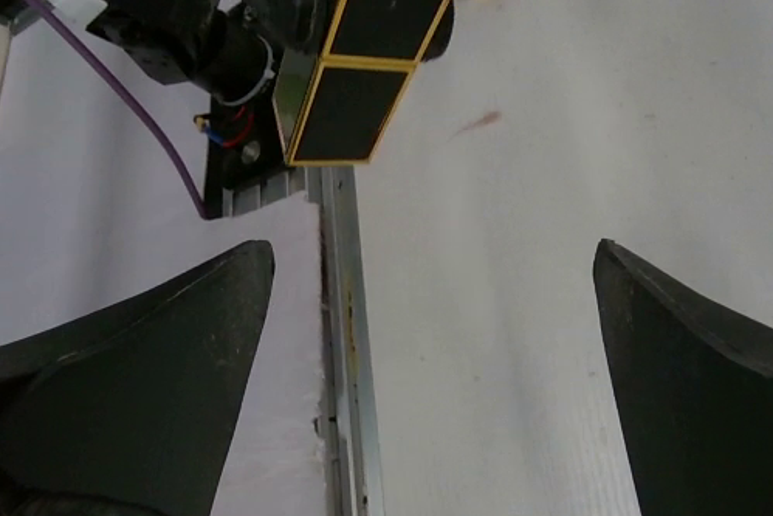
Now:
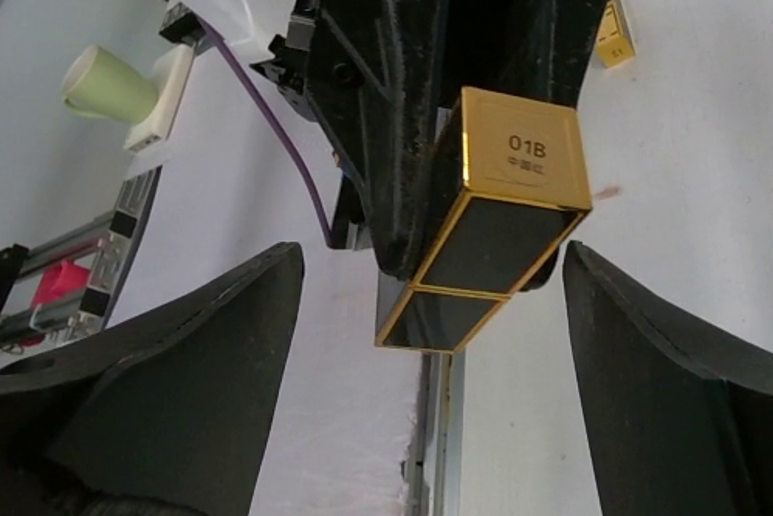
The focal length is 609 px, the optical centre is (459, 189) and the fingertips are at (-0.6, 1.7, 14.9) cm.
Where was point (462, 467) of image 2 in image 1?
[376, 408]
